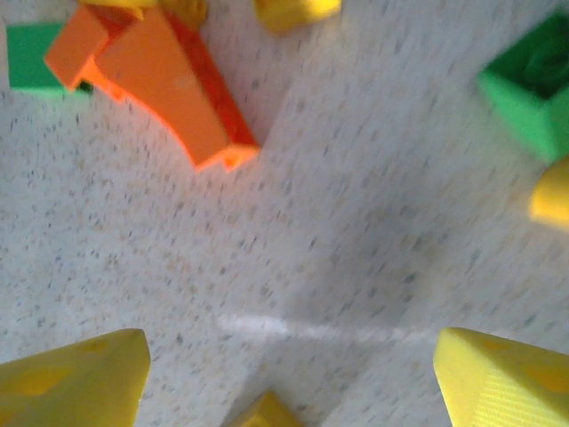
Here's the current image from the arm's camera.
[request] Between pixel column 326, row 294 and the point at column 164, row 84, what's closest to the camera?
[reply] the point at column 164, row 84
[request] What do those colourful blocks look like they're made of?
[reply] They look like they're made of plastic.
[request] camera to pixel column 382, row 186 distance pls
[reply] 0.149 m
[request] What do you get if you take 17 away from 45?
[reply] Taking 17 away from 45 leaves 28.
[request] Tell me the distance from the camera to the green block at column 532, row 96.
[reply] 0.107 m
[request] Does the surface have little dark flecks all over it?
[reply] Yes, it does.
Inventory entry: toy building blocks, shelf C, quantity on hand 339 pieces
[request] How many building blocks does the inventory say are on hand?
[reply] 339 pieces
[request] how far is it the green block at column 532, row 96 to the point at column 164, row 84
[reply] 0.128 m
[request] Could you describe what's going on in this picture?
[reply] Several brightly coloured blocks lie scattered on a pale, speckled surface, most of them near the edges of the view. Two yellow gripper fingers reach in from the lower left and lower right. The middle of the surface is clear.
